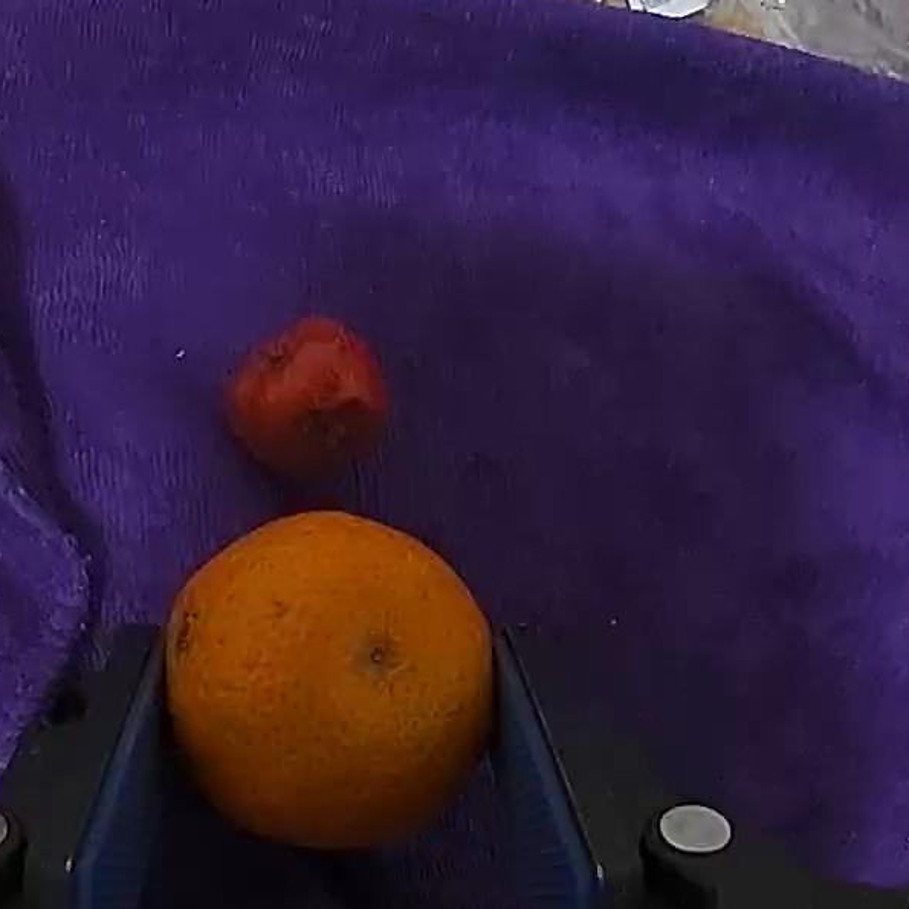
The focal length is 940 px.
- Was the camera aimed too far right to have the small red fruit at (307,396) centred?
- yes
- Pushing the purple towel at (654,280) leftward: does that bring it nearer the image centre?
- yes
